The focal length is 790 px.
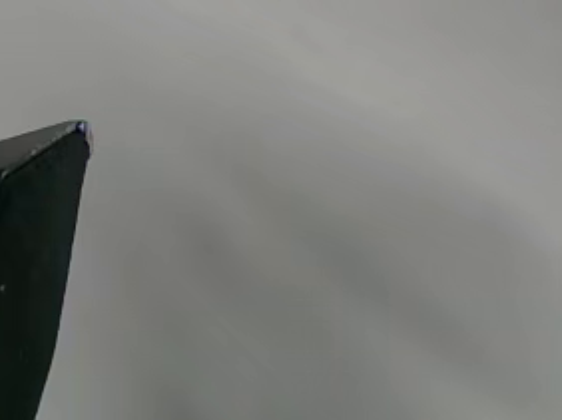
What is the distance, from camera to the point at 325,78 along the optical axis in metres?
0.22

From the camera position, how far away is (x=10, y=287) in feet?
0.24

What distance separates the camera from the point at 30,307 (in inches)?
3.16

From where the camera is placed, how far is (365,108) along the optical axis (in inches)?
8.23

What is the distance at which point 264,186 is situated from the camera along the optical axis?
0.658 ft

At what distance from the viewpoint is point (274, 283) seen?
0.603 feet

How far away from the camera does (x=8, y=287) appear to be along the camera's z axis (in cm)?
7.4

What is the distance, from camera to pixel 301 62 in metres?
0.22

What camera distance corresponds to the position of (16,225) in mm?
76
